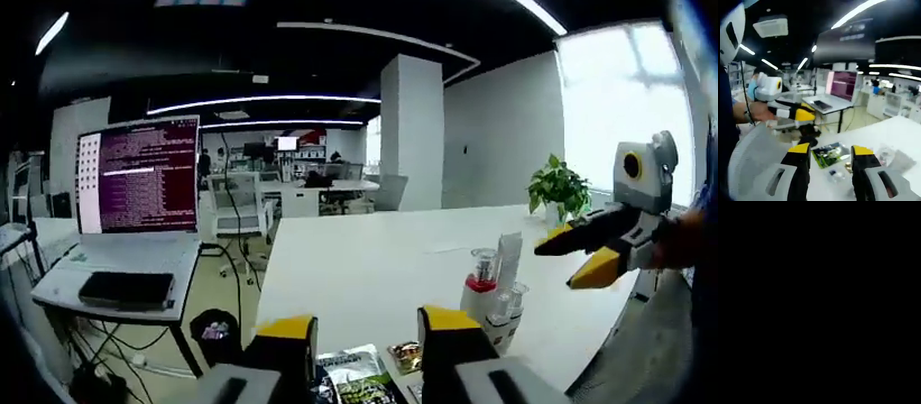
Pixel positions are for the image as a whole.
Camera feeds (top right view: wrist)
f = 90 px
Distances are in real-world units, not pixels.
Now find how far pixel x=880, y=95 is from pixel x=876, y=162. ~286 cm
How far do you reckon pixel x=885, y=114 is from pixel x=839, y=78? ~167 cm
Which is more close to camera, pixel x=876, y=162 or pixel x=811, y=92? pixel x=876, y=162
